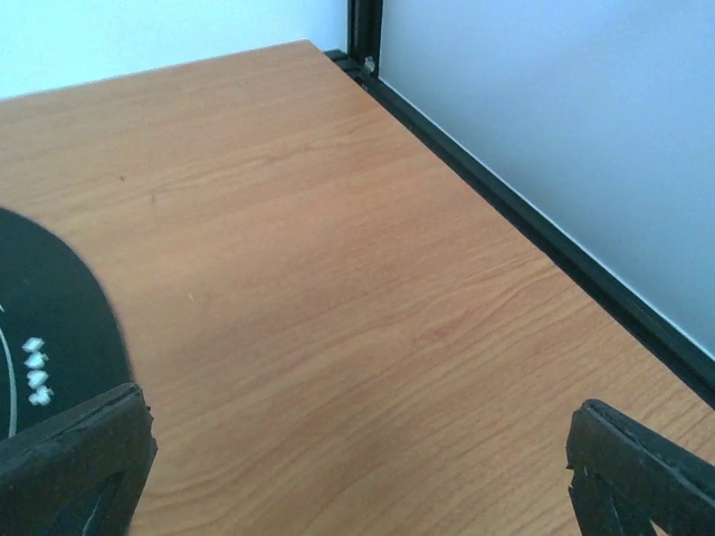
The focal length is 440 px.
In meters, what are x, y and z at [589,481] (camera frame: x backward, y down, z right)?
(-0.084, 0.042, 0.045)

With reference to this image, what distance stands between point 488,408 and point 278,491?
4.01 inches

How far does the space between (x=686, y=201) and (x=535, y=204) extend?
4.83 inches

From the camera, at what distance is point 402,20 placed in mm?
450

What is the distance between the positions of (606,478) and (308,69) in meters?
0.45

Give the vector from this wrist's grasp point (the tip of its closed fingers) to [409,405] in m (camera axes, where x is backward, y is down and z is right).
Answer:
(-0.111, 0.032, 0.023)

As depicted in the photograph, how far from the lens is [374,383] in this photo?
0.21 m

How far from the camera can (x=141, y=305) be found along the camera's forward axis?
0.24 m

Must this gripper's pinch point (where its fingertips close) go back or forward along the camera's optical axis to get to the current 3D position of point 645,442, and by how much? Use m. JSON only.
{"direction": "back", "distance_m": 0.025}

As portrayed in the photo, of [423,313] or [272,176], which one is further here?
[272,176]

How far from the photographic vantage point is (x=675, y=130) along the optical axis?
9.94 inches

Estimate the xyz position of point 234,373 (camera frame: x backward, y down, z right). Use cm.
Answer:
(-21.6, 5.2, -6.1)

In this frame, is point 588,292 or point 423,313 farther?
point 588,292

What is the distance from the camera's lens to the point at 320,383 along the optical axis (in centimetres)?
21.3

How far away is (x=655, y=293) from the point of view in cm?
30.0

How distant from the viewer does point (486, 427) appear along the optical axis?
0.657 feet

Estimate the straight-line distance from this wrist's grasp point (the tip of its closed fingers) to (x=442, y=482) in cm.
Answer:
11.1

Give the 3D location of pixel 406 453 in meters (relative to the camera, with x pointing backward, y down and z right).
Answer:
(-0.191, 0.082, 0.021)

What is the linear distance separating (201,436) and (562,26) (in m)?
0.33

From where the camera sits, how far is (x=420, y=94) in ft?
1.54

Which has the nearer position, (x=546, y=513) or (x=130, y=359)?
(x=546, y=513)

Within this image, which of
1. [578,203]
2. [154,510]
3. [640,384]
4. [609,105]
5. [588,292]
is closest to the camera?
[154,510]

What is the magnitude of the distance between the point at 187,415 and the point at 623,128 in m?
0.31

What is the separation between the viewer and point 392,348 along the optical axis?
22.7 centimetres

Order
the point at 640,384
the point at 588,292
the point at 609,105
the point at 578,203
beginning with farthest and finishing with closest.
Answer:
the point at 578,203, the point at 588,292, the point at 609,105, the point at 640,384

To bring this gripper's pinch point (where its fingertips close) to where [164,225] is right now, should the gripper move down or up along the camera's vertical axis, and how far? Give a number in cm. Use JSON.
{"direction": "up", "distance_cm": 6.2}

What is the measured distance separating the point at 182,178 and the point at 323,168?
4.09 inches
